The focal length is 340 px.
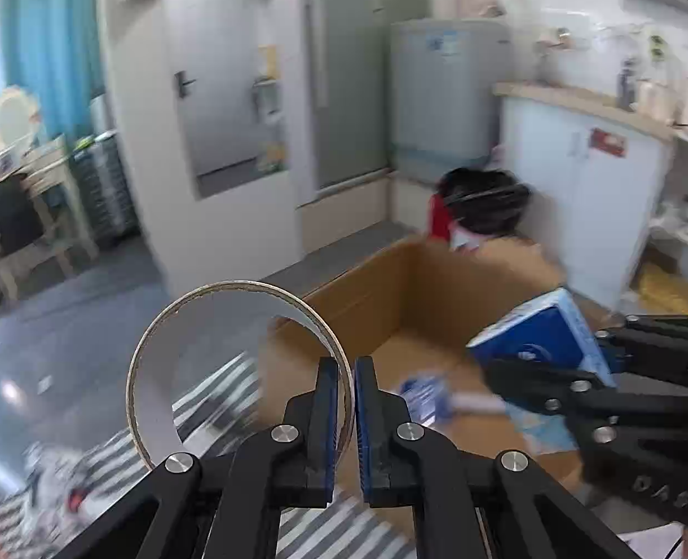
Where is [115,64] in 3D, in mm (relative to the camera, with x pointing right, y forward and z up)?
(-698, 707, 661)

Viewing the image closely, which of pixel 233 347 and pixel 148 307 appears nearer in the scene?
pixel 233 347

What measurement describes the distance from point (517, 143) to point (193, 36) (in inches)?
114.82

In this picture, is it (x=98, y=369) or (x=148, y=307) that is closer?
(x=98, y=369)

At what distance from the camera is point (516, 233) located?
1332 millimetres

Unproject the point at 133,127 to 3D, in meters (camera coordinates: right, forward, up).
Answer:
(-0.673, 0.857, 0.487)

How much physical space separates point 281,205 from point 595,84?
61.44 inches

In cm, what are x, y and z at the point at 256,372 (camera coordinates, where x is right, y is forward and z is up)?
(-10.0, 37.1, -10.7)

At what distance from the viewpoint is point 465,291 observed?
1.378 ft

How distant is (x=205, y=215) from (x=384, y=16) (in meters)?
1.26

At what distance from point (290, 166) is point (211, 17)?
2.45m

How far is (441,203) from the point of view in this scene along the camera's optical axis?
120.5 cm

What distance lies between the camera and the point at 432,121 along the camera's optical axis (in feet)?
4.46

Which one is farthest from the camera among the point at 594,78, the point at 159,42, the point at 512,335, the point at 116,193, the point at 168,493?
the point at 116,193

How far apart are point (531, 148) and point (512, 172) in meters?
0.15

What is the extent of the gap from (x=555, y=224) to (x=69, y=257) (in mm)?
2882

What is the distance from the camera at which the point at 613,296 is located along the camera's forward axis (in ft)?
3.56

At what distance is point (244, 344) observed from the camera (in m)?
1.15

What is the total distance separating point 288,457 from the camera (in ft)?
0.24

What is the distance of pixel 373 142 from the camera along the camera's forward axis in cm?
159.7

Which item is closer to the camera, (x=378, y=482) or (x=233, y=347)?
(x=378, y=482)

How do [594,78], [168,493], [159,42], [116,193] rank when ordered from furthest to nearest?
[116,193] > [594,78] > [159,42] > [168,493]

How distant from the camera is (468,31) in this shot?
996mm
